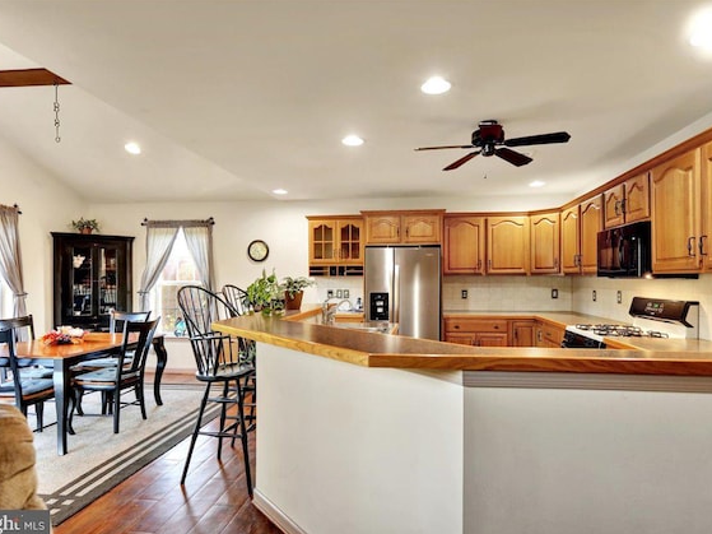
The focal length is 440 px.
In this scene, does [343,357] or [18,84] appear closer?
[343,357]

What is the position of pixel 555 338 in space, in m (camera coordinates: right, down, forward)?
(2.06, 0.73, 4.50)

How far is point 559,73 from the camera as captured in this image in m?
2.23

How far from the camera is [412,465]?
1.61 m

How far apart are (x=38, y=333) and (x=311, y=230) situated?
368 centimetres

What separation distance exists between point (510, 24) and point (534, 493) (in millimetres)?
1771

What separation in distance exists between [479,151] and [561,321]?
236cm

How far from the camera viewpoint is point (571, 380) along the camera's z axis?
140 centimetres

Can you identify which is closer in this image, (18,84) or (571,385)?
(571,385)

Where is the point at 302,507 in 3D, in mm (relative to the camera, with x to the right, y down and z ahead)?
(-254, 1147, 2120)

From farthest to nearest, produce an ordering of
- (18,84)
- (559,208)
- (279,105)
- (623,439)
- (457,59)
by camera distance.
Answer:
(559,208)
(18,84)
(279,105)
(457,59)
(623,439)

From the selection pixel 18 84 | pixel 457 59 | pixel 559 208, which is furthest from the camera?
pixel 559 208

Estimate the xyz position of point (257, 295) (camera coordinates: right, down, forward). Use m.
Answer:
(-0.74, 0.21, 3.37)

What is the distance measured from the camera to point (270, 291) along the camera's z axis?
3463 mm

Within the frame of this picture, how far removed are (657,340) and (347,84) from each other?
2.72 metres

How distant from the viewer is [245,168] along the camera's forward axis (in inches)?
168

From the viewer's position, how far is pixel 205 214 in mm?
6417

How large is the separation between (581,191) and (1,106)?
21.5ft

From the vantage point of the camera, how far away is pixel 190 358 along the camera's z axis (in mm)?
6356

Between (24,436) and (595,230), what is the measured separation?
4393 mm

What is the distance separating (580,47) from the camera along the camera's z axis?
1.97 meters

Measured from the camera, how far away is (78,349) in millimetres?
3742
